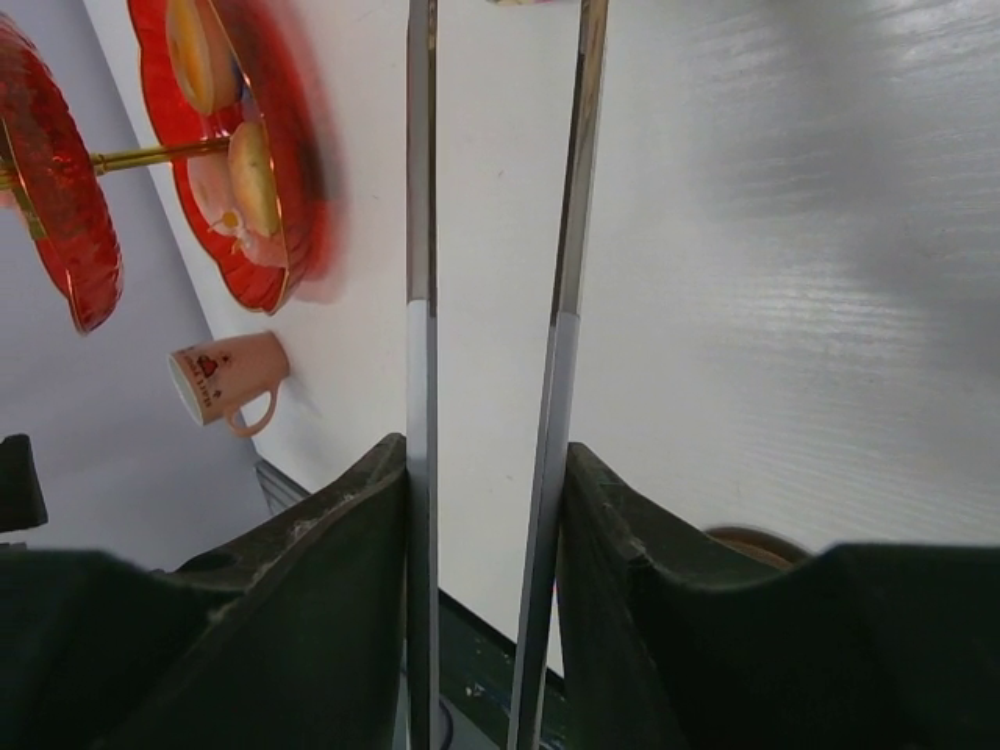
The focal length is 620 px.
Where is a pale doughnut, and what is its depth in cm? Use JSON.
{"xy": [255, 191], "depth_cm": 33.6}
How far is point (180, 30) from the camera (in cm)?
35.7
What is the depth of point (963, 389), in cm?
15.0
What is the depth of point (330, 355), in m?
0.478
